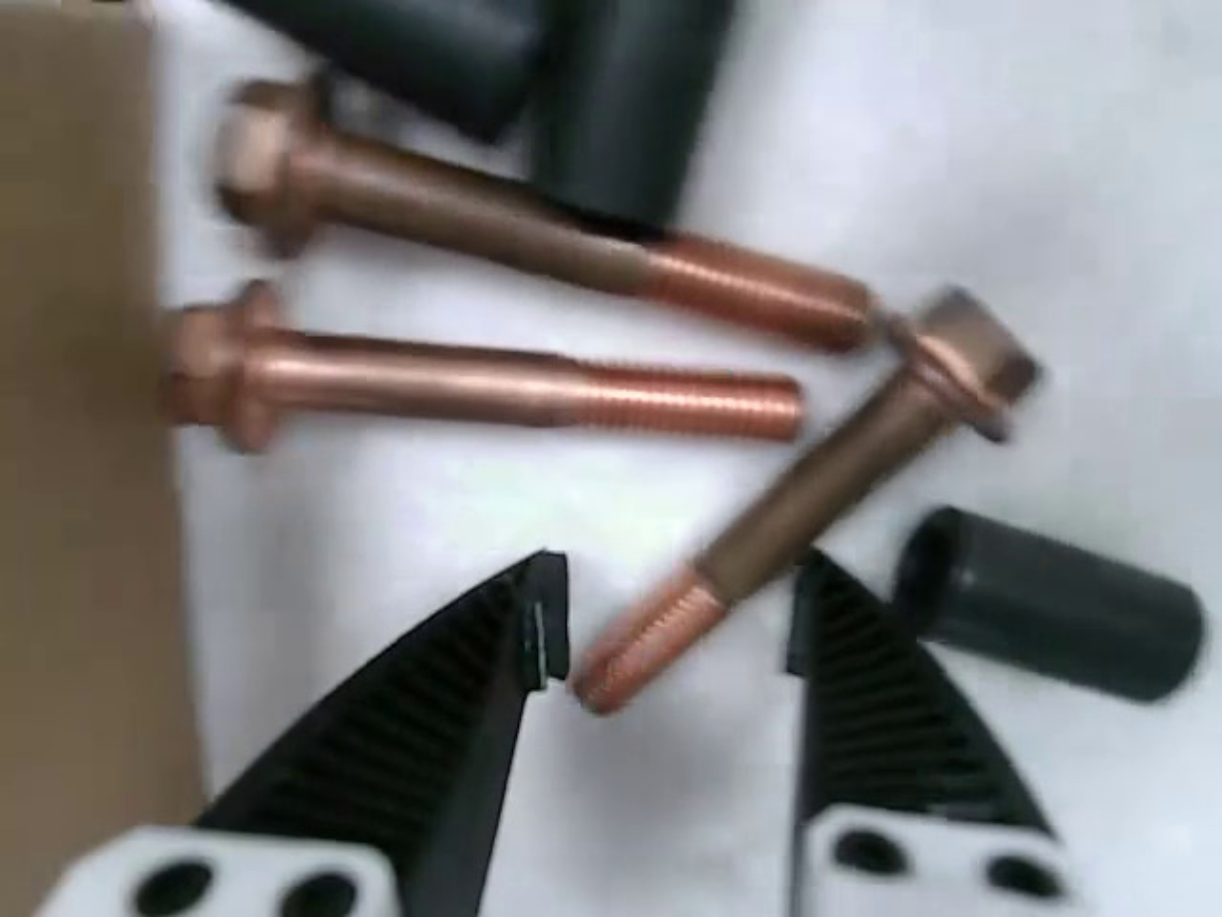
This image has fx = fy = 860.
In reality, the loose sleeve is 0.02 meters wide.
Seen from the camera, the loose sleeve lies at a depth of 0.11 meters.
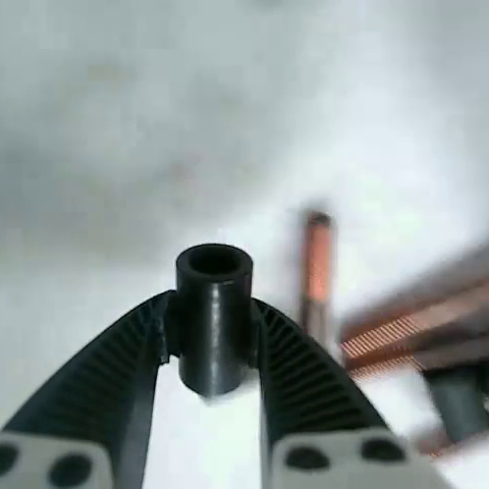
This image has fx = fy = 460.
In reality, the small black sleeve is 0.02 meters wide.
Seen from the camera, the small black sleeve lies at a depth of 0.12 meters.
